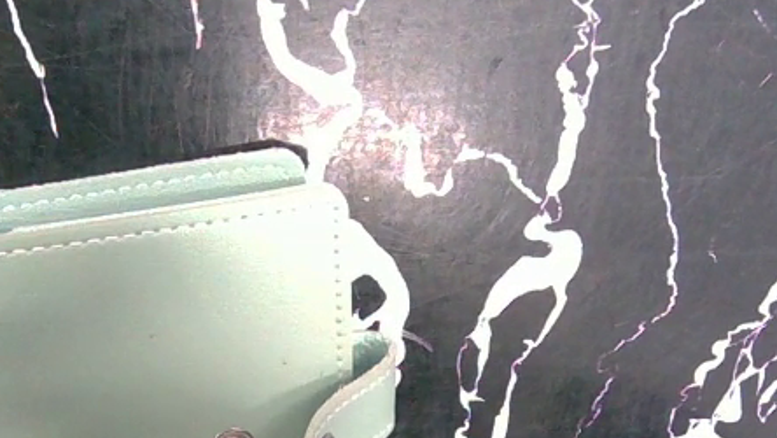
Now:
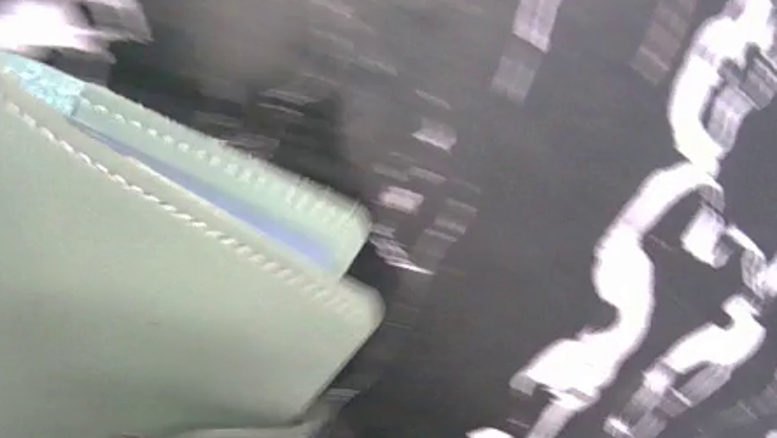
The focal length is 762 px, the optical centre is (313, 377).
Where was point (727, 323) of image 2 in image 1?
[533, 246]
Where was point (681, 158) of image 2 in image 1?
[322, 105]
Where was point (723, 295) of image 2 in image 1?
[504, 219]
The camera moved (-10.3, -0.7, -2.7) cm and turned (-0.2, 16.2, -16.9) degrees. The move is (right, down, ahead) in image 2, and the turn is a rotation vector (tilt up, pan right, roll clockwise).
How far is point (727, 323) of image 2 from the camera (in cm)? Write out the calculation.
Match in image 1: (533, 246)
Lens distortion: small
With the camera's turn undone = (533, 246) rotated by (0.2, -16.2, 16.9) degrees = (342, 285)
Parallax in x = 342 − 727 = -385 px
Pixels from centre = 342 − 313 = 29 px
Depth = (focal length × move right − pixels from centre × move ahead) / parallax = (762 × (-10.3) − 29 × (-2.7)) / (-385) = (-7848.6 − (-78.3)) / (-385) = -7770.3 / (-385) = 20.2 cm
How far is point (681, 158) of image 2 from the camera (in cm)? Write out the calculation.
Match in image 1: (322, 105)
Lens distortion: small
With the camera's turn undone = (322, 105) rotated by (0.2, -16.2, 16.9) degrees = (187, 79)
Parallax in x = 187 − 681 = -494 px
Pixels from centre = 187 − 313 = -126 px
Depth = (focal length × move right − pixels from centre × move ahead) / parallax = (762 × (-10.3) − (-126) × (-2.7)) / (-494) = (-7848.6 − 340.2) / (-494) = -8188.8 / (-494) = 16.6 cm
